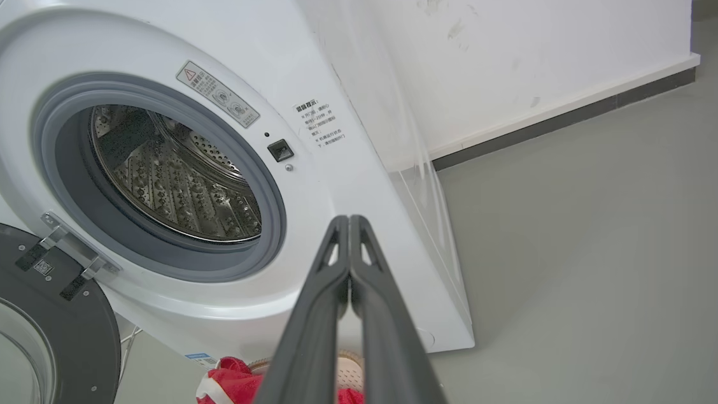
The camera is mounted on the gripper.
which of point (260, 7) and point (282, 225) does the camera see from farther away
Tell me briefly.
Point (282, 225) is more distant.

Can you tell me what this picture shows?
A dark two-fingered gripper points toward a white front-loading washing machine with its round door open, with red and white fabric below it and a plain grey floor to the right.

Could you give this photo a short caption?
Gripper beside an open washing machine

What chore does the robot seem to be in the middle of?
Doing laundry

